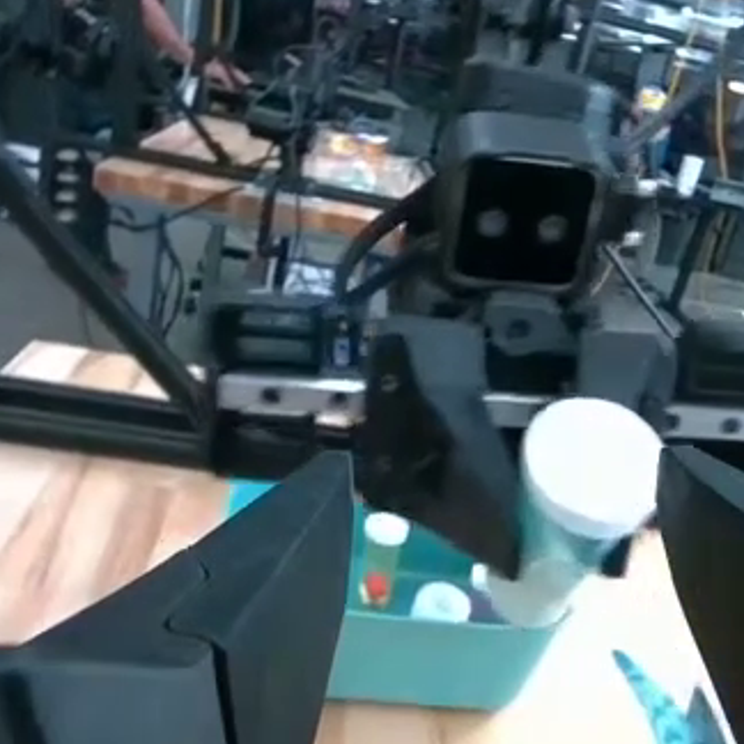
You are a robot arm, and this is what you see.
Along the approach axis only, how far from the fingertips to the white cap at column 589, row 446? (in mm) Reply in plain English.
The forward offset of the white cap at column 589, row 446 from the gripper's fingertips along the tool axis is 32 millimetres.
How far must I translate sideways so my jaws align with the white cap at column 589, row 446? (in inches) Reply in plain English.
To line the gripper up with the white cap at column 589, row 446, it needs to move 0.6 inches right.
